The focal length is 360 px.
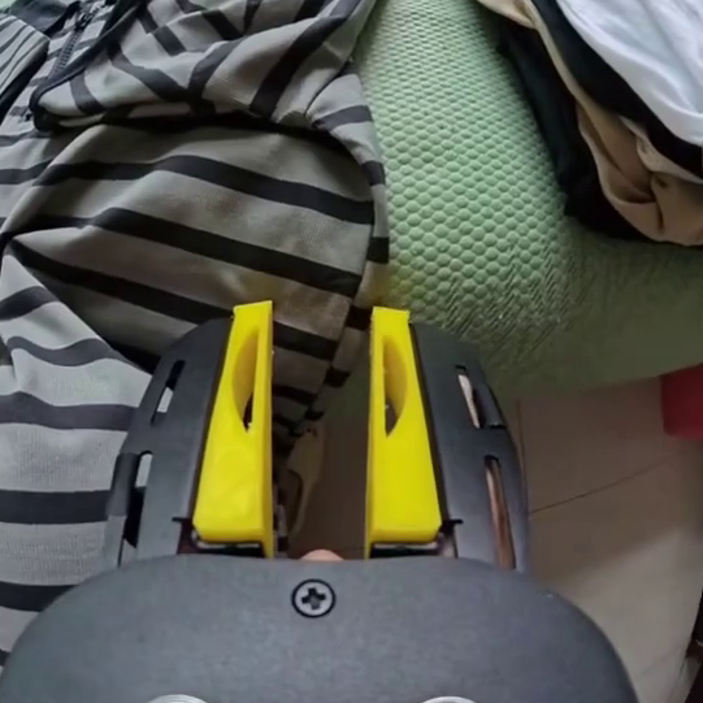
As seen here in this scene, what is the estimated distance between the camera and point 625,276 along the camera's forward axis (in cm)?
21.2

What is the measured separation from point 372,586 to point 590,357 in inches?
10.25

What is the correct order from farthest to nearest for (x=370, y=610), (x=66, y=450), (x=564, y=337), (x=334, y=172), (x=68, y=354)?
1. (x=564, y=337)
2. (x=334, y=172)
3. (x=68, y=354)
4. (x=66, y=450)
5. (x=370, y=610)

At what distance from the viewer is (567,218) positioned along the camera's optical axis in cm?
20.1

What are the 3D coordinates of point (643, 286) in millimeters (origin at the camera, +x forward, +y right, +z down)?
(217, 218, -43)

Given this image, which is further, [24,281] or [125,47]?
[125,47]

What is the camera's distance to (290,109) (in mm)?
172

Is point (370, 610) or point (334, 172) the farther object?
point (334, 172)

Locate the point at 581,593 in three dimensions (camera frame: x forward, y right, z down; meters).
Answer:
(0.701, 0.583, 0.616)

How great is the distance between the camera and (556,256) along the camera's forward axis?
203 millimetres

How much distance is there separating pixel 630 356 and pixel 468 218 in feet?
0.618

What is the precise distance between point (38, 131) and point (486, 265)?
1.091ft

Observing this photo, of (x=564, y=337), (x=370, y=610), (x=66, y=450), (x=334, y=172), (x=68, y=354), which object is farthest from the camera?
(x=564, y=337)

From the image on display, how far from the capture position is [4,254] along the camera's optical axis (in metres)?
0.152

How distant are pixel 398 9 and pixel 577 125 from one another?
195 millimetres

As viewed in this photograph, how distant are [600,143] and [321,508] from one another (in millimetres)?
709

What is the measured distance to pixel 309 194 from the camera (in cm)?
17.7

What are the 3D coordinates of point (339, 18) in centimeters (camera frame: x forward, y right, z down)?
(16.9, -0.4, -20.9)

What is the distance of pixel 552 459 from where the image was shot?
0.748 meters

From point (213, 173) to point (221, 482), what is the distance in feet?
0.534

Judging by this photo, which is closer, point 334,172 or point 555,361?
point 334,172

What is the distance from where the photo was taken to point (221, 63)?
0.160 m

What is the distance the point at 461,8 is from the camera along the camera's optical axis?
226 mm
